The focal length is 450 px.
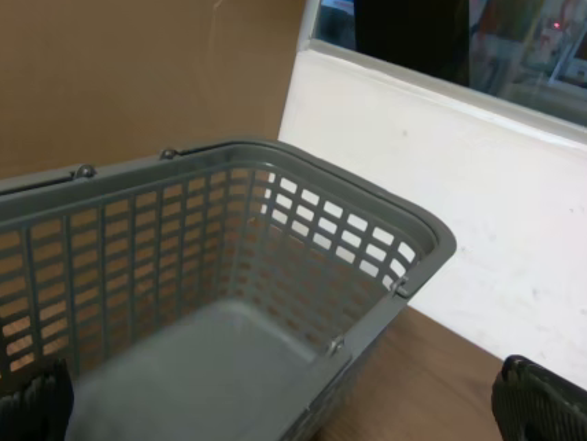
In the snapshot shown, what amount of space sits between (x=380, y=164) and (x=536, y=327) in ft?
1.18

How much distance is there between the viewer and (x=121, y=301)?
1.624ft

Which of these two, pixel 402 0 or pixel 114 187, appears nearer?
pixel 114 187

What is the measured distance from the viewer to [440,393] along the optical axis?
644 mm

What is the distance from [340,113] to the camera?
2.634ft

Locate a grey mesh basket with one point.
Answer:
(168, 276)

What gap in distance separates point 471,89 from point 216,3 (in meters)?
0.40

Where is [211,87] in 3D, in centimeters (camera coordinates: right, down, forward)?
(-12.6, -20.4, 68.1)

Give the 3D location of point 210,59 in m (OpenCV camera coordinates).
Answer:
(-0.123, -0.237, 0.654)

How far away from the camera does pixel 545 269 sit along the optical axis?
0.67 m

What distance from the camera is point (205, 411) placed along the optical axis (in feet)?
1.66

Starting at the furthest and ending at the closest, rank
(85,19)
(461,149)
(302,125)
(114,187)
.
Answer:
(302,125), (461,149), (85,19), (114,187)

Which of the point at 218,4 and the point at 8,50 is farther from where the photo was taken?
the point at 218,4

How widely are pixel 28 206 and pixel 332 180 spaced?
1.074 ft

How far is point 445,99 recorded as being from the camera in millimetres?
695

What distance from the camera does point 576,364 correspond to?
680 millimetres

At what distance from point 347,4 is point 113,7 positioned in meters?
0.43

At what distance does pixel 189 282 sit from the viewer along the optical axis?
23.13 inches
